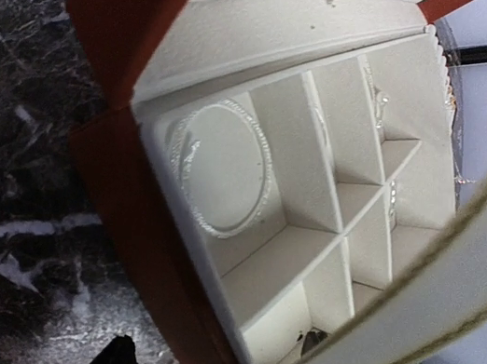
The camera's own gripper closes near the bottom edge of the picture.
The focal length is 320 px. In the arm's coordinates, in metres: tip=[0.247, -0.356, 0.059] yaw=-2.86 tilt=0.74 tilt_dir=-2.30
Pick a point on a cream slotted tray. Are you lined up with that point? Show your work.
Cream slotted tray: pixel (327, 240)
Spot straight below the gripper: (220, 350)
Error right in the picture ≈ 0.071 m
Error up in the picture ≈ 0.023 m
Picture right, in the arm's axes = (cos(yaw), sin(yaw)) = (cos(-2.86), sin(-2.86)) = (-0.961, -0.278)
Picture up, in the arm's axes = (-sin(yaw), cos(yaw)) = (0.278, -0.961)
Move = error right × picture right + error up × picture up = 0.071 × (-0.961, -0.278) + 0.023 × (0.278, -0.961) = (-0.062, -0.042) m
Goal = tip + move = (0.247, -0.356) + (-0.062, -0.042) = (0.185, -0.398) m
Distance to move = √((-0.062)² + (-0.042)²) = 0.075 m
Lined up (within 0.02 m)? 0.075 ≥ 0.02, so no
